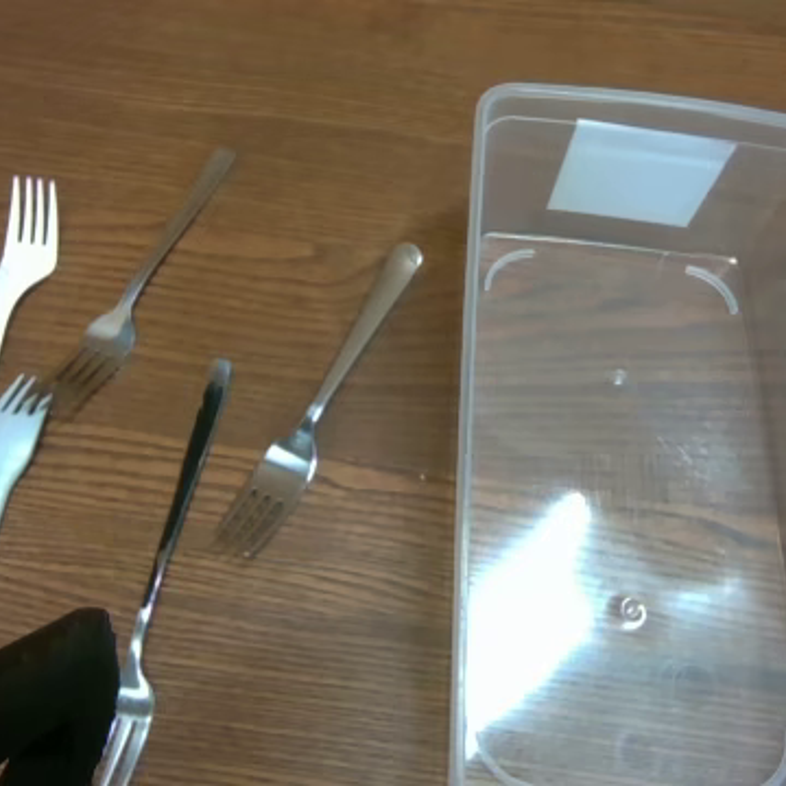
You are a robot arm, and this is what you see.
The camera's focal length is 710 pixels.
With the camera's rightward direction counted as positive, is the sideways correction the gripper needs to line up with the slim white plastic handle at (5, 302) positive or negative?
Negative.
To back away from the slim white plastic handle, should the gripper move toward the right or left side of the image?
Right.
